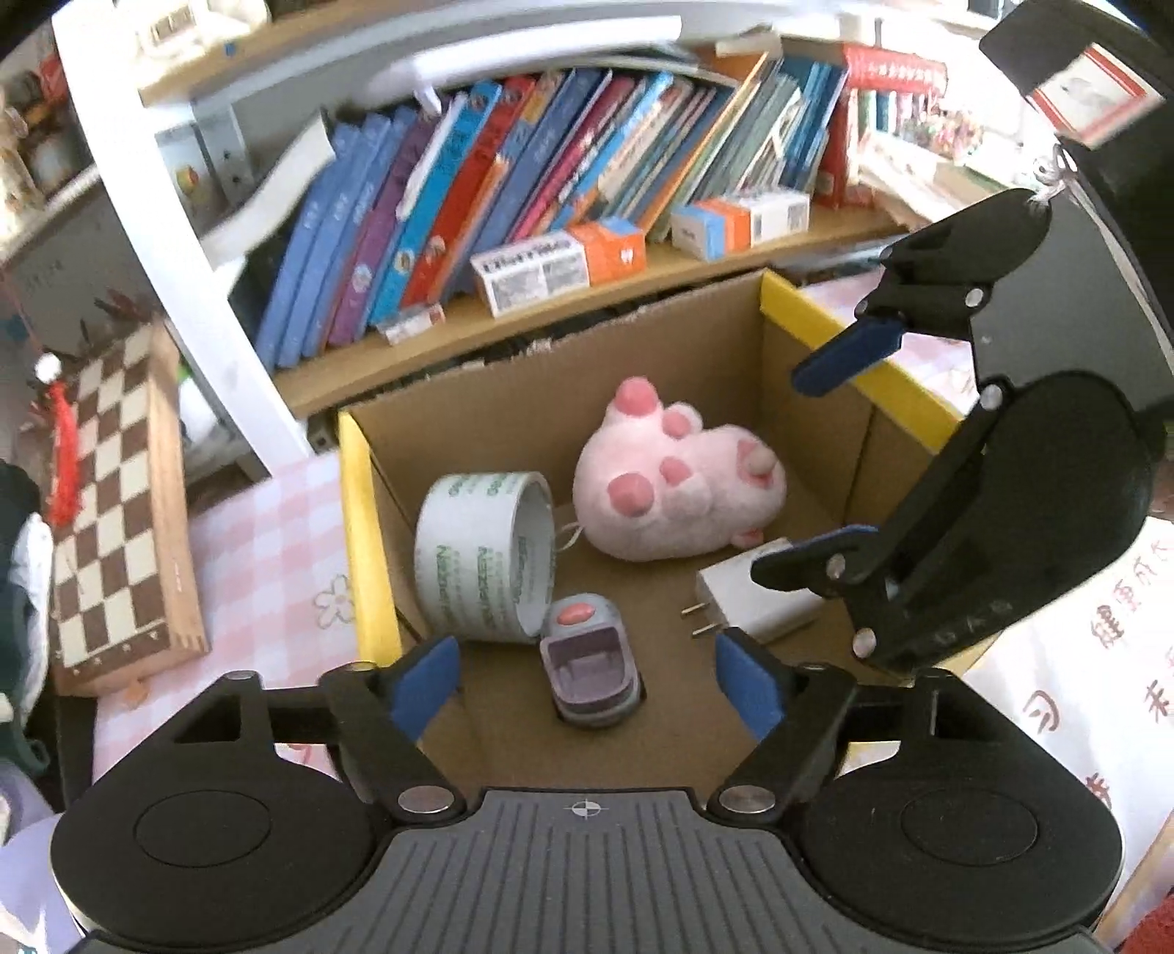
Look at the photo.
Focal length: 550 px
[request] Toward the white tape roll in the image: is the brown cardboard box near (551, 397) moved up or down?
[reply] down
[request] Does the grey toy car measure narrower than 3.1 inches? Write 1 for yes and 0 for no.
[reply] 1
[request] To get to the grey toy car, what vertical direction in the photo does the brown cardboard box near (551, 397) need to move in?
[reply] down
